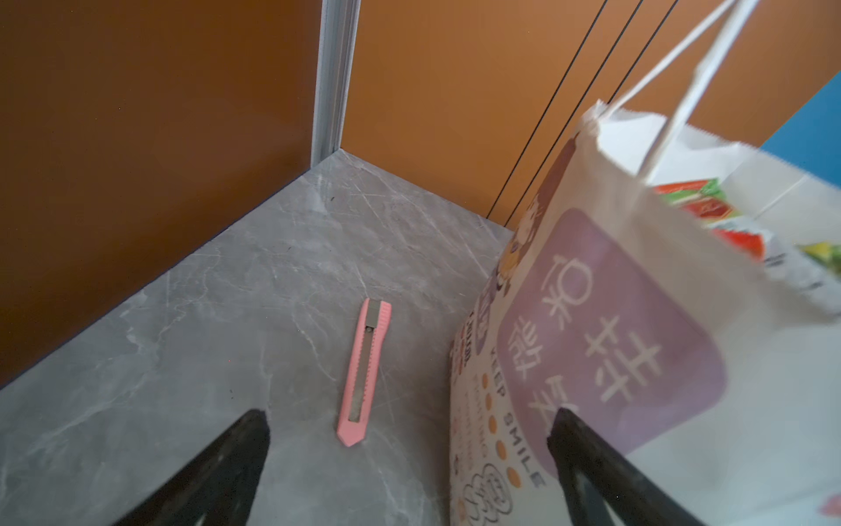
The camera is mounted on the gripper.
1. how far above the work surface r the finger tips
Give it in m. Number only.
0.185
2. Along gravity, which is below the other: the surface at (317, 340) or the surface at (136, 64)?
surface at (317, 340)
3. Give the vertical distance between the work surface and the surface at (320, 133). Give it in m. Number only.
0.031
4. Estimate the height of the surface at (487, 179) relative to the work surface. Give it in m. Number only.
0.067
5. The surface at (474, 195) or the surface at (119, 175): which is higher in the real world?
surface at (119, 175)
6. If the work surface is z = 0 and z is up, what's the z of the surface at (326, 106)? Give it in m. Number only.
0.076
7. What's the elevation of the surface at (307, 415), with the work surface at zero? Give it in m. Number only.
0.000
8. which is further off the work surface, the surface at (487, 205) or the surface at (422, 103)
surface at (422, 103)
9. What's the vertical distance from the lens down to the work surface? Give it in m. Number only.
0.283
